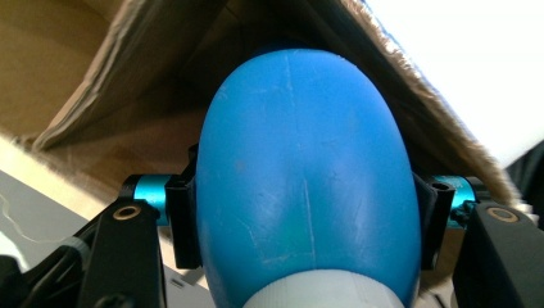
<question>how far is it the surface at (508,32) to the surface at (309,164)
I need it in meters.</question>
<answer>Estimated: 0.268m.</answer>
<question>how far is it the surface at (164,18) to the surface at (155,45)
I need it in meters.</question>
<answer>Estimated: 0.017m.</answer>
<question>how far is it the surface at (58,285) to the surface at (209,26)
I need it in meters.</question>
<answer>Estimated: 0.198m.</answer>
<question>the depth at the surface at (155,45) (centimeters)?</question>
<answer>It's roughly 11.6cm from the lens.</answer>
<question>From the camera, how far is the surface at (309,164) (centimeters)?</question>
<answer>It's about 7.0cm away.</answer>
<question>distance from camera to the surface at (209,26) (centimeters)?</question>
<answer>It's about 21.3cm away.</answer>
